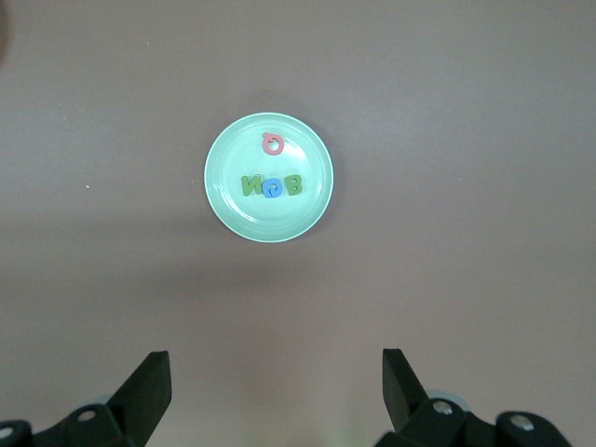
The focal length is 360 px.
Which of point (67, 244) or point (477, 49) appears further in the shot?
point (67, 244)

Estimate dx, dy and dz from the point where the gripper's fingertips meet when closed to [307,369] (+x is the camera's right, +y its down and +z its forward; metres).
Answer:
(0.024, 0.194, 0.467)

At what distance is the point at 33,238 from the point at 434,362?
2.360 feet

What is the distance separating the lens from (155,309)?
0.620m

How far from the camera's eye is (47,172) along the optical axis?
585 mm

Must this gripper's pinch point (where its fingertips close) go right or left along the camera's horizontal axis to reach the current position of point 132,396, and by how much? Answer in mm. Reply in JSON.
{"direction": "left", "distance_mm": 43}

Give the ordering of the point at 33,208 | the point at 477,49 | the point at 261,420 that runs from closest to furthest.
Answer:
the point at 477,49 → the point at 33,208 → the point at 261,420

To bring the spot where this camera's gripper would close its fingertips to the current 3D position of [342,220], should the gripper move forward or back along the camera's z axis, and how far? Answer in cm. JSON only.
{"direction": "forward", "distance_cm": 42.1}

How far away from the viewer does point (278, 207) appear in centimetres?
57.9

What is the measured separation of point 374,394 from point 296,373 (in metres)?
0.144

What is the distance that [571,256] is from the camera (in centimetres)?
58.3

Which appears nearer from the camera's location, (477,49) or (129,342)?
(477,49)

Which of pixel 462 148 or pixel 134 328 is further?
pixel 134 328

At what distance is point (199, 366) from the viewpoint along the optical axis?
0.636m

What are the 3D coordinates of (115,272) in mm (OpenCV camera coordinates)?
(-316, 81, 611)

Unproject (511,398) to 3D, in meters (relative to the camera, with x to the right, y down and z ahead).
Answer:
(0.373, 0.305, 0.629)

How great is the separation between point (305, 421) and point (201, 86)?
1.972 ft

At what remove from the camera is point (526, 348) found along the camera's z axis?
613 millimetres

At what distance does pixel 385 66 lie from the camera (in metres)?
0.543

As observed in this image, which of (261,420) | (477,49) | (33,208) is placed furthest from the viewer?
(261,420)

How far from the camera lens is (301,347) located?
24.59 inches

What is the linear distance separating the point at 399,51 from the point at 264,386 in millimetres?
598

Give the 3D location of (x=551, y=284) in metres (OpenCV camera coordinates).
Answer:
(0.417, 0.099, 0.592)

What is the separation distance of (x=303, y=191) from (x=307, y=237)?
77mm

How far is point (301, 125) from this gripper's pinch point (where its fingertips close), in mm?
431

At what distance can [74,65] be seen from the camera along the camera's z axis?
0.555 metres

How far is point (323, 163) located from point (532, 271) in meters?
0.388
